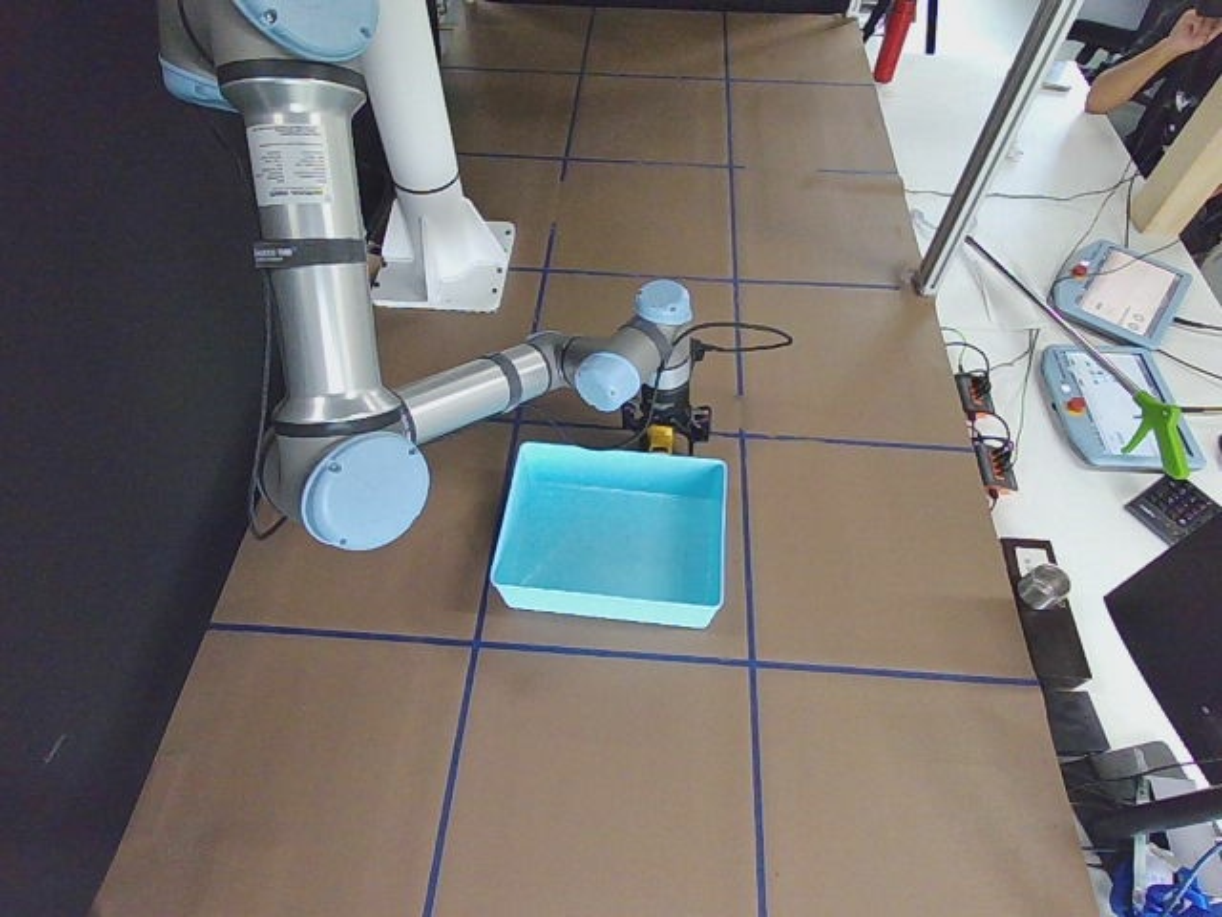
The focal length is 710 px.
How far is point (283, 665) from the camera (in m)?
1.006
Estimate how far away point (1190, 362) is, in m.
1.477
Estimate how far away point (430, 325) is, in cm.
139.0
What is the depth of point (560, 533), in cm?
112.0
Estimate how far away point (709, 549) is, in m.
1.107
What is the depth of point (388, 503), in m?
0.662
